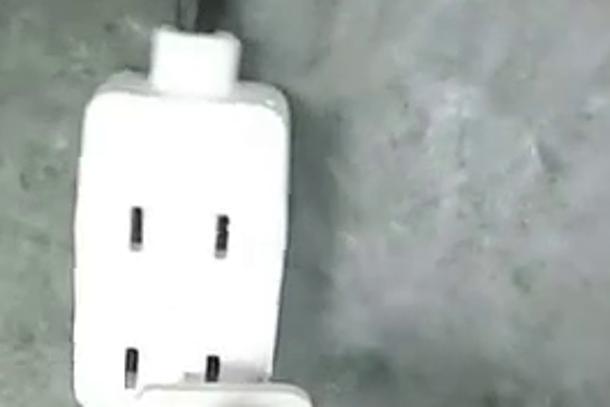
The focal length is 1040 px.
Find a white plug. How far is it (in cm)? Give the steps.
Position in the image: (183, 167)
Edges: (75, 219), (285, 226)
Size in pixels = √((285 - 75)² + (226 - 219)²) = 210 px
Actual size ≈ 3.0 cm
Depth = focal length × actual size / size in pixels = 1040 × 3.0 / 210 = 14.9 cm
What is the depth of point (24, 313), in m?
0.172
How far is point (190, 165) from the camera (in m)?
0.144
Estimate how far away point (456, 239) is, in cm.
16.6
